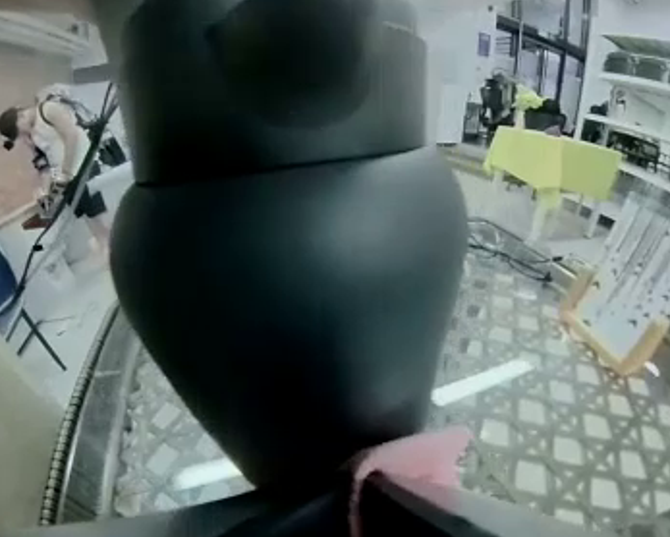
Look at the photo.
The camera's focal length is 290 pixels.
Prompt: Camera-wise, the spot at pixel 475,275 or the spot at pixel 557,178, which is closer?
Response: spot at pixel 475,275

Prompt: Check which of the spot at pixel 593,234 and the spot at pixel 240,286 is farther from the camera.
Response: spot at pixel 593,234

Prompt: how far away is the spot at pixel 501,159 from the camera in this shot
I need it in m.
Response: 1.995

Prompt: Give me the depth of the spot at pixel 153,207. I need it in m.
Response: 0.098

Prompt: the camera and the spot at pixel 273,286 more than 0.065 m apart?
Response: yes

